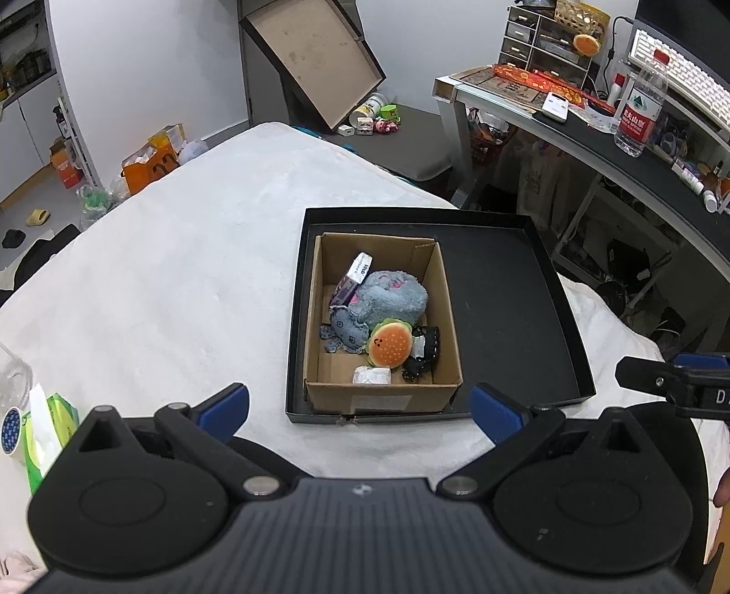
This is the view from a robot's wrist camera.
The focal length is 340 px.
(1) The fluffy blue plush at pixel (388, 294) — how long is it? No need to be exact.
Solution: 10 centimetres
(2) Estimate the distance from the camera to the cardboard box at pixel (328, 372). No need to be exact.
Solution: 40 centimetres
